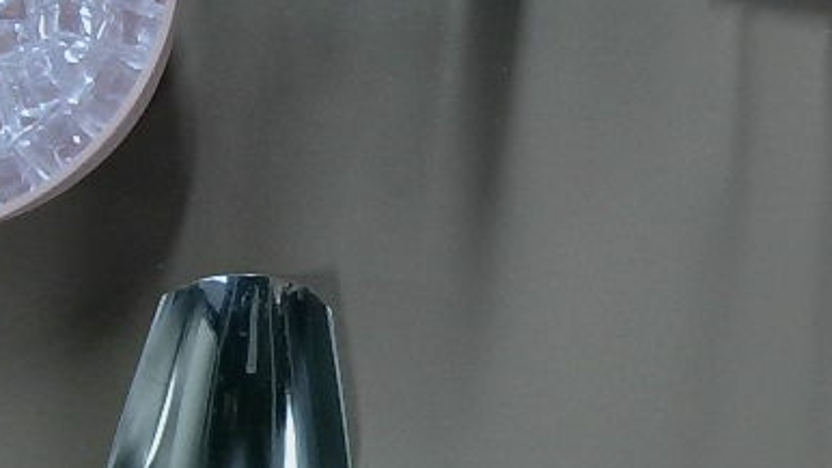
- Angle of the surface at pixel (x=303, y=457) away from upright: 82°
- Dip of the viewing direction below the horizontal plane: 84°
